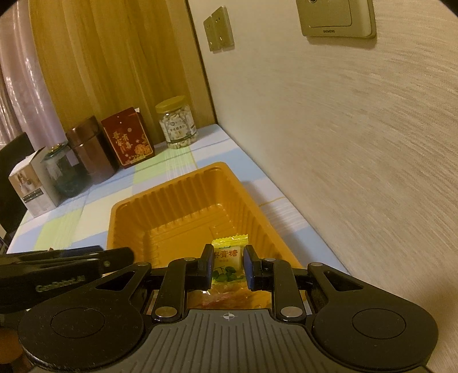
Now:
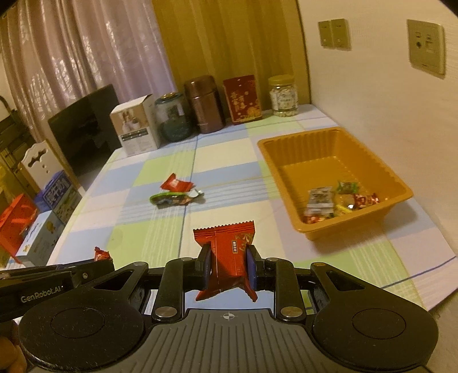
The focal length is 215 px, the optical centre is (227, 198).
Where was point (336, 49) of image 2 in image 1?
[222, 51]
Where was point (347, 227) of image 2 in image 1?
hidden
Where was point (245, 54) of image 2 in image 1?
[130, 82]
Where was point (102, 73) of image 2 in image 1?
[25, 115]
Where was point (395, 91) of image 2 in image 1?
[290, 94]
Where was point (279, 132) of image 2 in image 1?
[165, 173]
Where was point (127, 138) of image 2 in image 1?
[28, 199]
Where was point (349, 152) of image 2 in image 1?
[231, 200]
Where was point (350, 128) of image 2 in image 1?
[252, 153]
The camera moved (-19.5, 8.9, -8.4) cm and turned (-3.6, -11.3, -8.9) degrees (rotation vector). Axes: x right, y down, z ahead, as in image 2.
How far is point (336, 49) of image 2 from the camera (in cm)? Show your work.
In image 1: (222, 51)
Lens distortion: too large to triangulate
Estimated depth ≈ 44.0 cm
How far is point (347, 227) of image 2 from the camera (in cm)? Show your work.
In image 1: hidden, so can't triangulate
Estimated depth ≈ 29.0 cm
